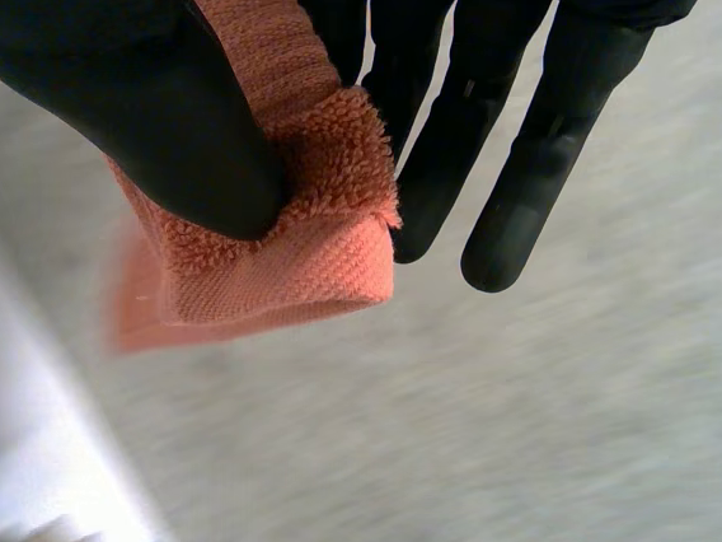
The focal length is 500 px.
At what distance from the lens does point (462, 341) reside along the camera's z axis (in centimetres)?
59.9

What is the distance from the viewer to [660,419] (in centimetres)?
62.8

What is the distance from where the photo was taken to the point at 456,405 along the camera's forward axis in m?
0.603

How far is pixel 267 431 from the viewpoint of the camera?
0.582 meters

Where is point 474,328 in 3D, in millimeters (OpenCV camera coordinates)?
(134, 69, 600)

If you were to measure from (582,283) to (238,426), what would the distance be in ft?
1.453

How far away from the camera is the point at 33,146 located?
0.538 metres

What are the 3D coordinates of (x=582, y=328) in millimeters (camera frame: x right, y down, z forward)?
(267, 70, 612)

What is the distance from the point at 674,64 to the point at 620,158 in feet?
0.406

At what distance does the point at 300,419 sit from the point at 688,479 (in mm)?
490

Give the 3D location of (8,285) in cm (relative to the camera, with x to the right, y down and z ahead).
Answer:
(-40.1, 1.7, 54.7)

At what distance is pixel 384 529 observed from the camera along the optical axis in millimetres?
610

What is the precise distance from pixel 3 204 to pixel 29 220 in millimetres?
34

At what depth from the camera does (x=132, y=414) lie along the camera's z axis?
1.868 feet

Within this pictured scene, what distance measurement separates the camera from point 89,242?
0.550 m

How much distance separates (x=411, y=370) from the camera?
59.5cm

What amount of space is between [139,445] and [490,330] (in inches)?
17.22

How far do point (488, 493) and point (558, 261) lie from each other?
0.964 ft
